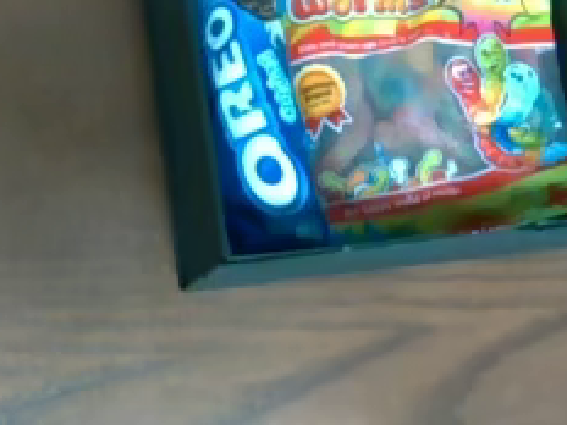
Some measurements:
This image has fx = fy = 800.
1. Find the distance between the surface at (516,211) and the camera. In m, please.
0.366 meters.
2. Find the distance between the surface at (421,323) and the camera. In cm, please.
37.2 centimeters.
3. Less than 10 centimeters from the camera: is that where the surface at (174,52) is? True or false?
False.
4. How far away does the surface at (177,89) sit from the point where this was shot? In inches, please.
12.6 inches.
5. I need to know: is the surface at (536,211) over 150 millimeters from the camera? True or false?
True.
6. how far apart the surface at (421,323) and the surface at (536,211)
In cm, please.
6.8 centimeters.
